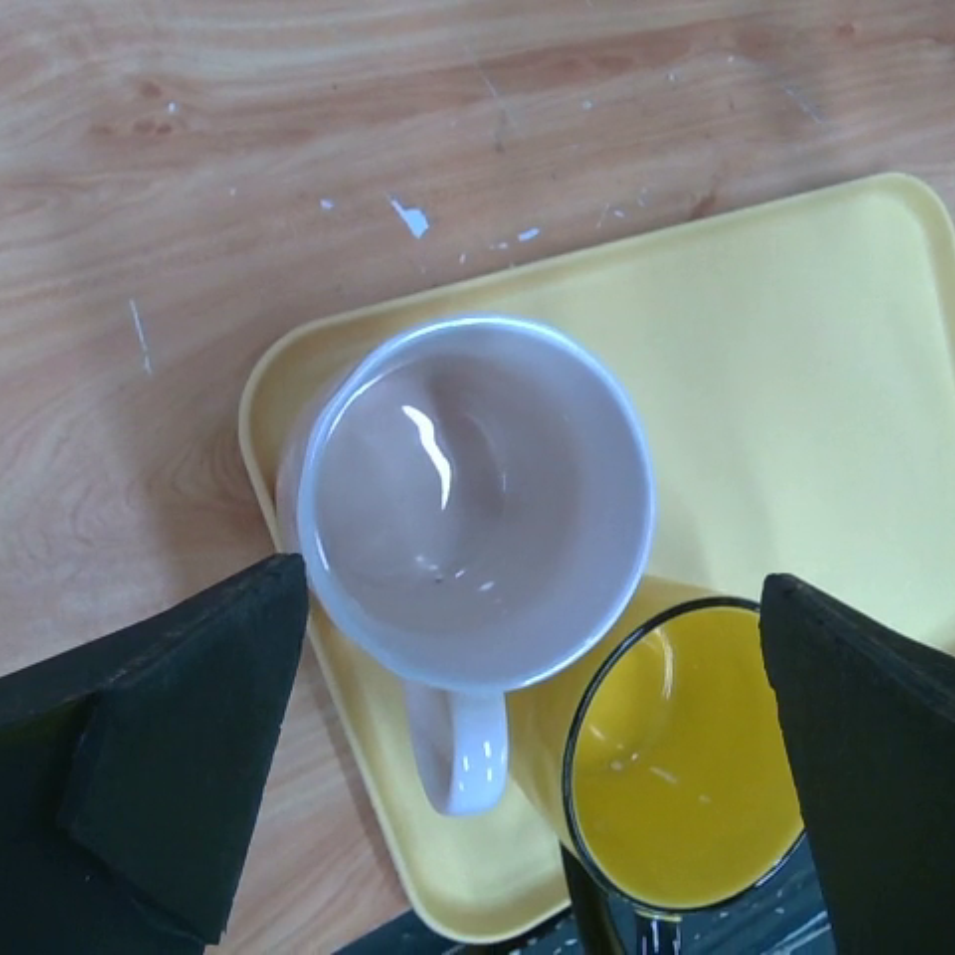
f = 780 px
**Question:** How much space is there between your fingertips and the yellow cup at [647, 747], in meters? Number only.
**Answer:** 0.155

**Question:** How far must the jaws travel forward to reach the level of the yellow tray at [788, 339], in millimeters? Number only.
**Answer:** 171

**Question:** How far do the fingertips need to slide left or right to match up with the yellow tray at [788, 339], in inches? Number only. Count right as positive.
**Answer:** +4.0

